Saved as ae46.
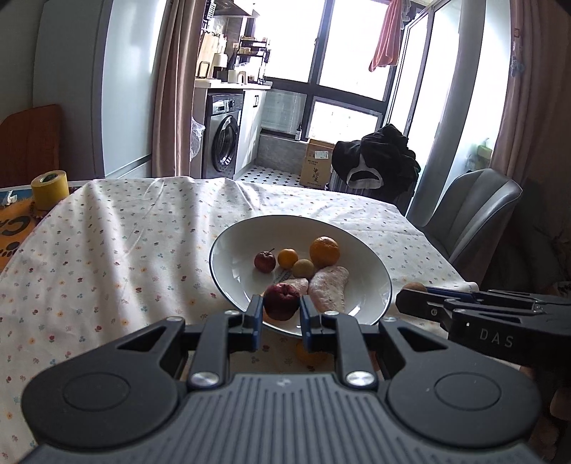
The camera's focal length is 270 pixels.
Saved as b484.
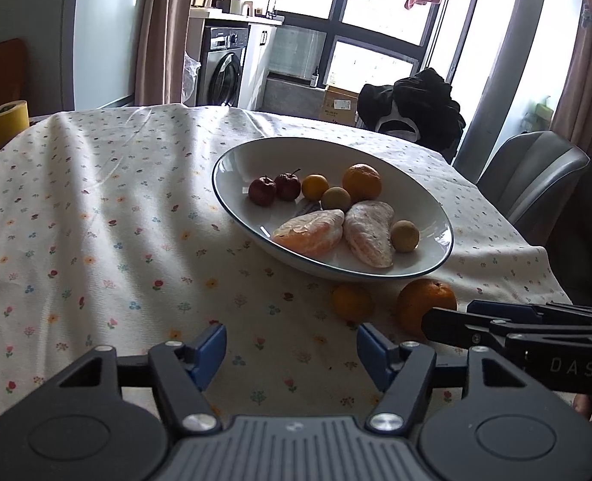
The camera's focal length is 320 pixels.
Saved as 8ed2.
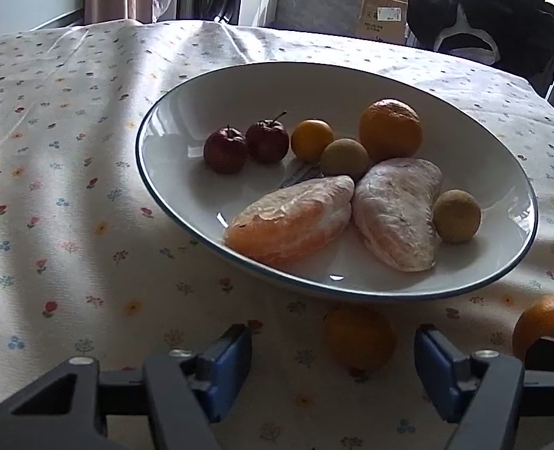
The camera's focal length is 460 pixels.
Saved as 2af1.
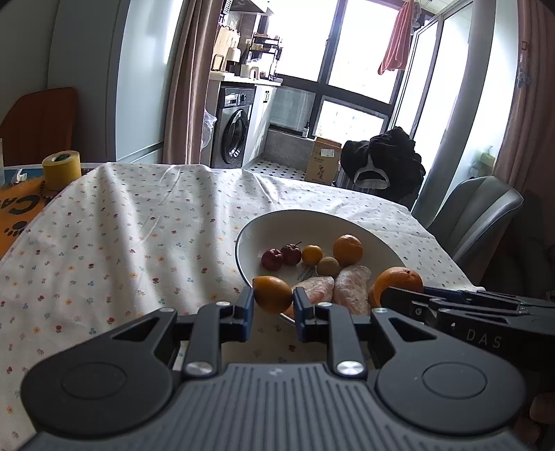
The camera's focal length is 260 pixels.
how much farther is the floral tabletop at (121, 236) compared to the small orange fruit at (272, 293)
12.2 cm
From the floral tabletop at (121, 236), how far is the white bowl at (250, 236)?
15.3 cm
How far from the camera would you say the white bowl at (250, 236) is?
28.8 cm
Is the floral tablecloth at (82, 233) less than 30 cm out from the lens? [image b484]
Yes
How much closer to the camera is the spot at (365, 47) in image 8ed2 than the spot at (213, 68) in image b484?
103.3 cm
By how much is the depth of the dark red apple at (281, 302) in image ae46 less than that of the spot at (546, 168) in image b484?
70.7 cm
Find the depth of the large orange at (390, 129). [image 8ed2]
25.3 cm
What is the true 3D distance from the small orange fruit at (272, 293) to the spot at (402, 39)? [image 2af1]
221.7 cm
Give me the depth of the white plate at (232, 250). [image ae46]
30.8 cm
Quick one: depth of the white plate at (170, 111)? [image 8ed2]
23.7 cm
